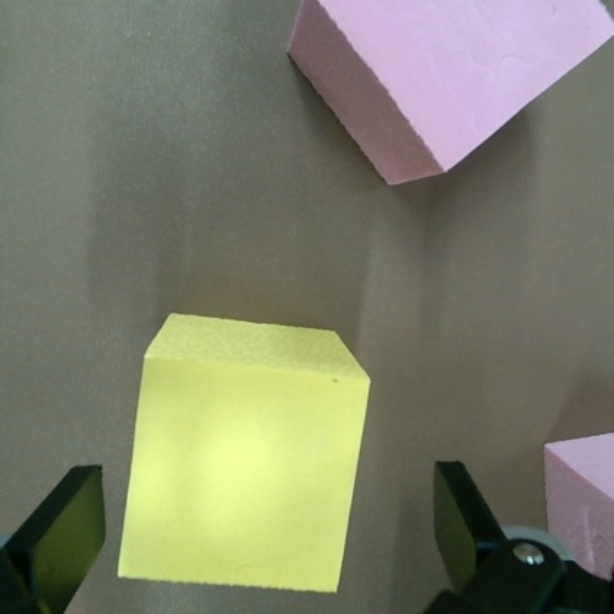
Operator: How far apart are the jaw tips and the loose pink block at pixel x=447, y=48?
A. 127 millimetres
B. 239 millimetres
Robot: A.
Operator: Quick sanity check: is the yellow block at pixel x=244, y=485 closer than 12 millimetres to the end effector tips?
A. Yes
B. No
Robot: B.
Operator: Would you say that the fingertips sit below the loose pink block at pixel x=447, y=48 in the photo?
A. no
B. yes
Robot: B.
